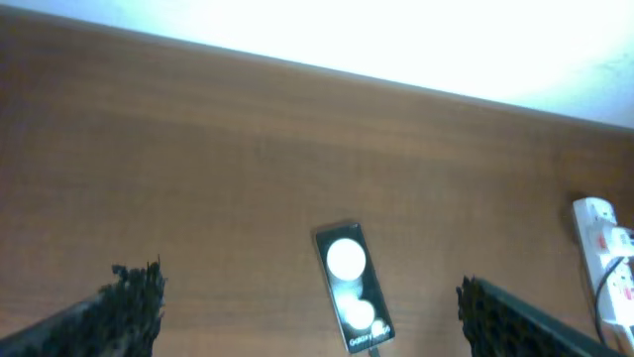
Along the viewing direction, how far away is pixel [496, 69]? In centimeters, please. The depth is 55.4 centimeters.
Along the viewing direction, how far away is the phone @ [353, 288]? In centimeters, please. The depth is 44.1 centimeters.
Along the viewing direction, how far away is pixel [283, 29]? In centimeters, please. The depth is 49.4 centimeters.
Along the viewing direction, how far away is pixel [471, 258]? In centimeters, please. The depth is 50.4 centimeters.
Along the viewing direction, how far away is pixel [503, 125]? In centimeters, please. The depth is 61.9 centimeters.
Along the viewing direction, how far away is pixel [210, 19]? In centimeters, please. The depth is 48.2 centimeters.
